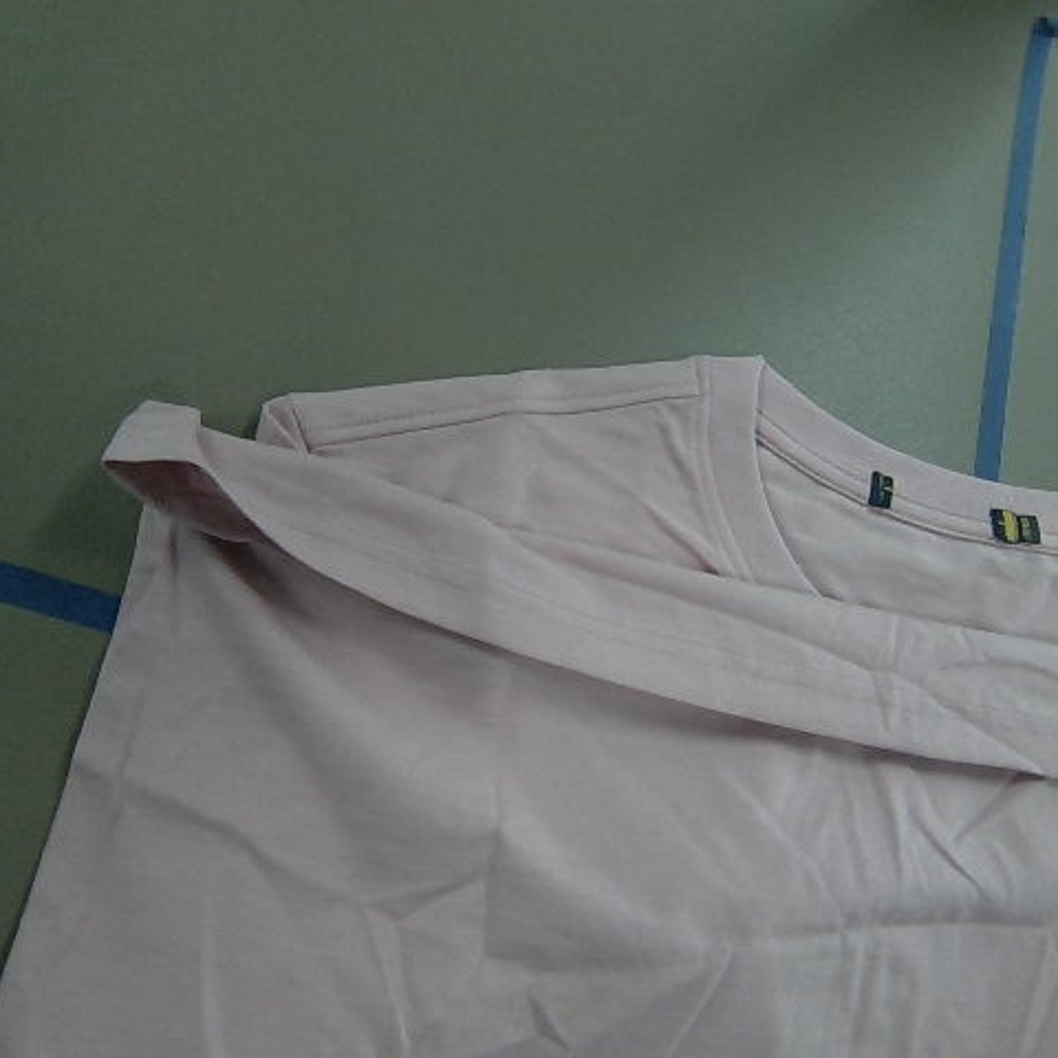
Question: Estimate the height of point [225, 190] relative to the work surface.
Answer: Relative to the work surface, the height of point [225, 190] is 0.000 m.

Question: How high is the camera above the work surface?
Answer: The lens's height over the work surface is 0.288 m.

